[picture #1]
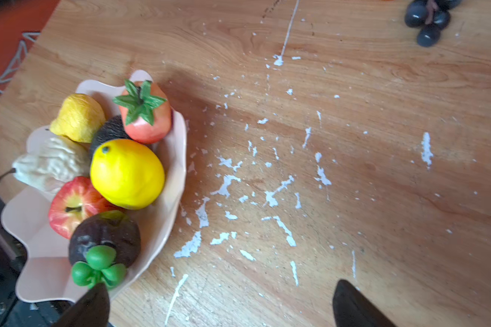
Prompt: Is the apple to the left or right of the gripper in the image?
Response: Left

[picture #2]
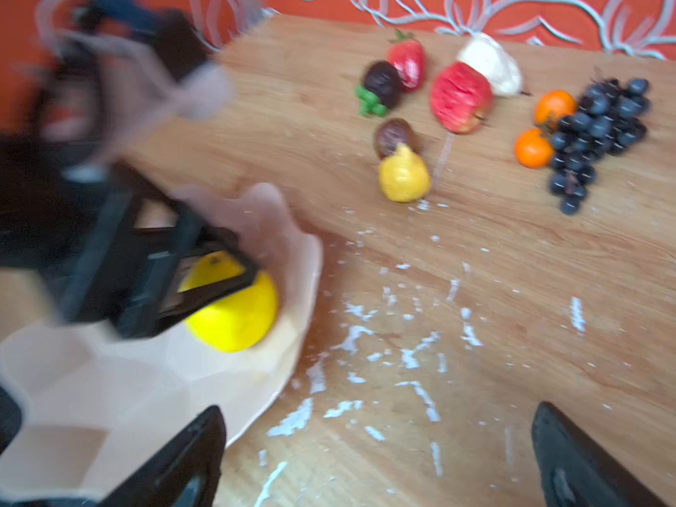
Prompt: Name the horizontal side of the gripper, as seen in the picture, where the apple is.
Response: Right

